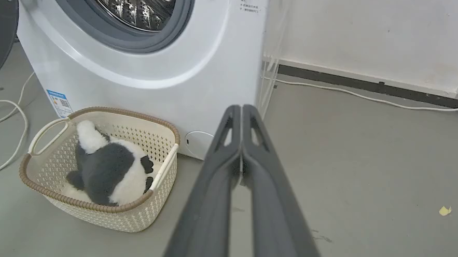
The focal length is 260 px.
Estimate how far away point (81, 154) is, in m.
0.599
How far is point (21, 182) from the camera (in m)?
0.640
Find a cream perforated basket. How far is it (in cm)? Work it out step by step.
Location: (48, 162)
Endpoints: (82, 219), (118, 109)
Apparent span = sqrt((118 - 82)^2 + (219 - 109)^2) = 116 px
True span: about 25.5 cm
Depth = focal length * true span / apparent span = 260 * 25.5 / 116 = 57.2 cm
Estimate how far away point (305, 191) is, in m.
0.659
